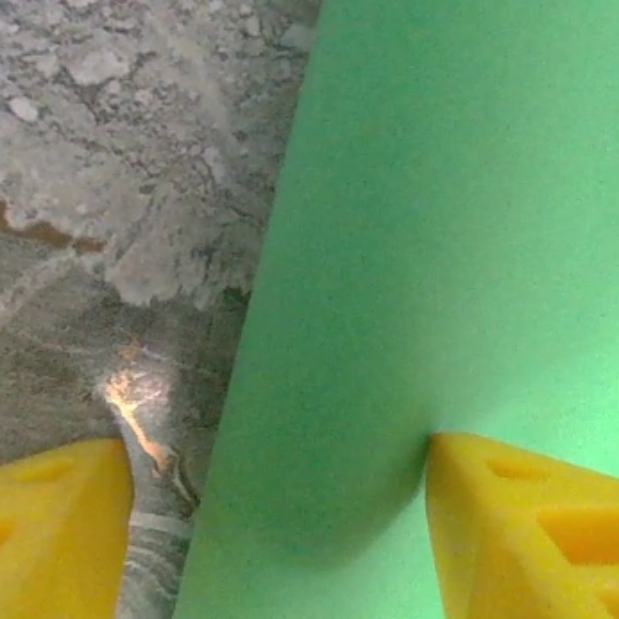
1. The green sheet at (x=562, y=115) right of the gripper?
yep
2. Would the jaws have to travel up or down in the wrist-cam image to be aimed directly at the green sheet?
up
